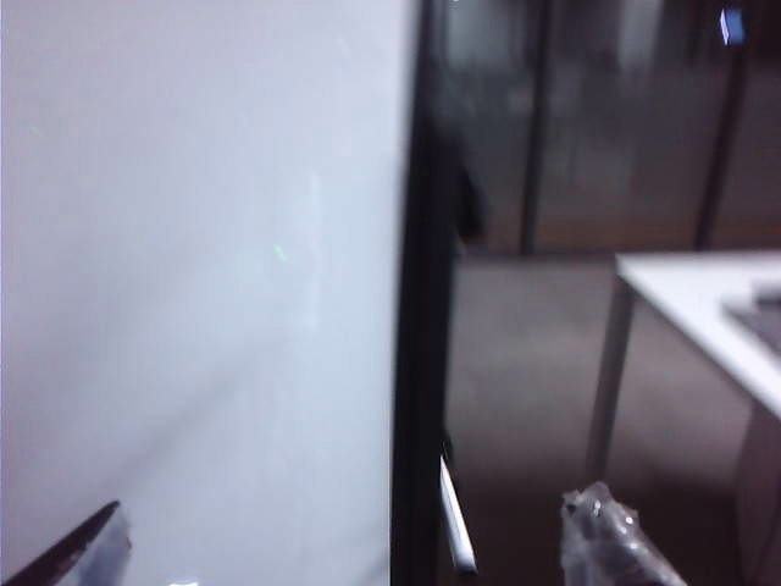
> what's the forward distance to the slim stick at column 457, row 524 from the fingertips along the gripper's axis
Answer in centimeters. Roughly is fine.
approximately 23 centimeters
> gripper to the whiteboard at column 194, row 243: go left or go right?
left
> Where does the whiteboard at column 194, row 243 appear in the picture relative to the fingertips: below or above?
above
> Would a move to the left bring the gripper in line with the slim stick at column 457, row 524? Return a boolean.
false
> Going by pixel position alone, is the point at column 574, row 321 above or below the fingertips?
above
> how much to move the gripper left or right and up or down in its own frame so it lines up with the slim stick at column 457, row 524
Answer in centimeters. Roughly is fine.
5 centimeters to the right; 32 centimeters down
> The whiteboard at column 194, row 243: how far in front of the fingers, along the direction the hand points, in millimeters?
approximately 251 millimeters
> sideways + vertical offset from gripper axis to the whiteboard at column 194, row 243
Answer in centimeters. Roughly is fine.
12 centimeters to the left; 8 centimeters down
